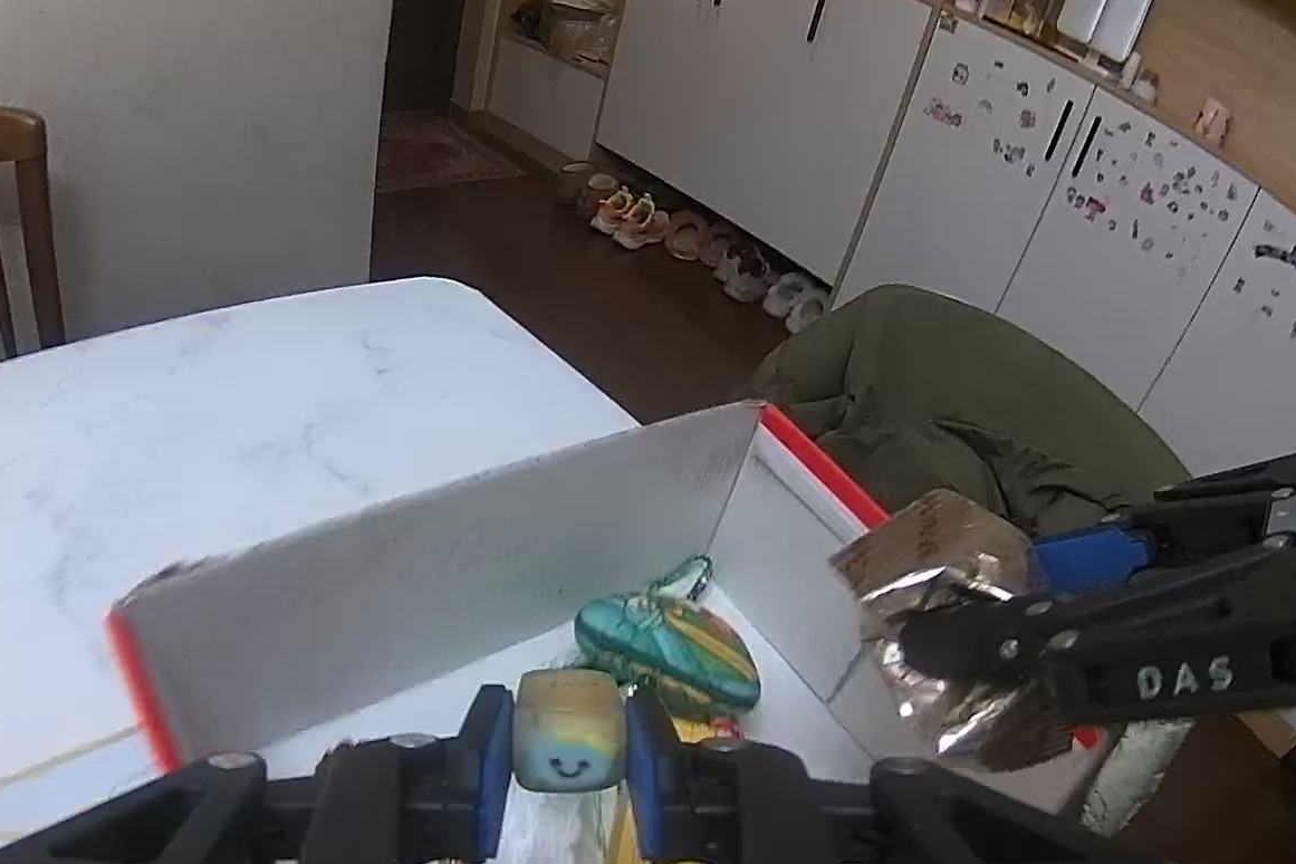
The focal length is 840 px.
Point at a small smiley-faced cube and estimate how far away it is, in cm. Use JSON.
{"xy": [567, 733], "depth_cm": 14.4}
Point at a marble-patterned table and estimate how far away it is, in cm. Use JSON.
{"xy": [32, 467], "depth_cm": 38.7}
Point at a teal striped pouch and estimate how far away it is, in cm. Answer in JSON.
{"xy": [673, 655], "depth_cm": 32.9}
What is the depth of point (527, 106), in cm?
269.1
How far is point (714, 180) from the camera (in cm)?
220.1
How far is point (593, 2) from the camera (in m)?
2.350
